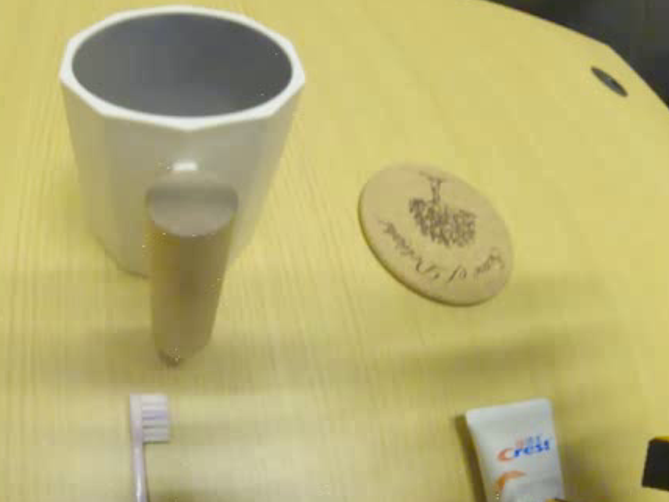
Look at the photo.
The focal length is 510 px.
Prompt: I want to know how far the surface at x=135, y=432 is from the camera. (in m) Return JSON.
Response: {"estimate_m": 0.162}

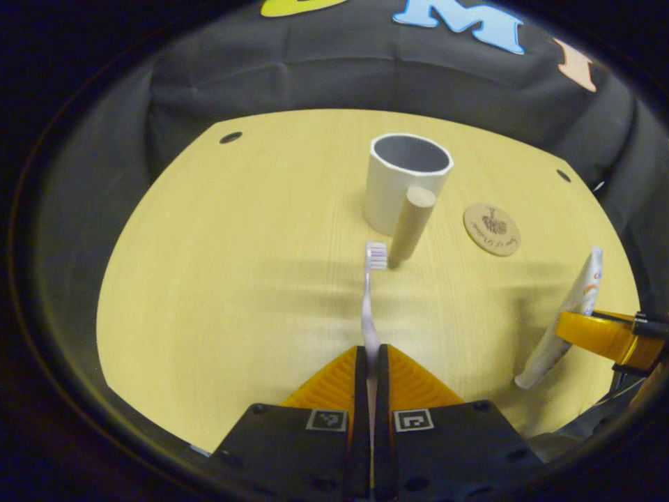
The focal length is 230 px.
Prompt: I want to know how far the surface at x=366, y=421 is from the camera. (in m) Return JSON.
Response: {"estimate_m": 0.059}

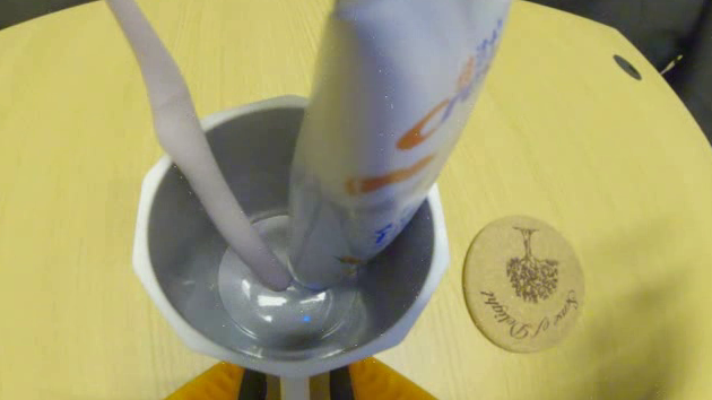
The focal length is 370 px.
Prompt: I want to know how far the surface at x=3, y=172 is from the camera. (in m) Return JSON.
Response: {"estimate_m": 0.169}

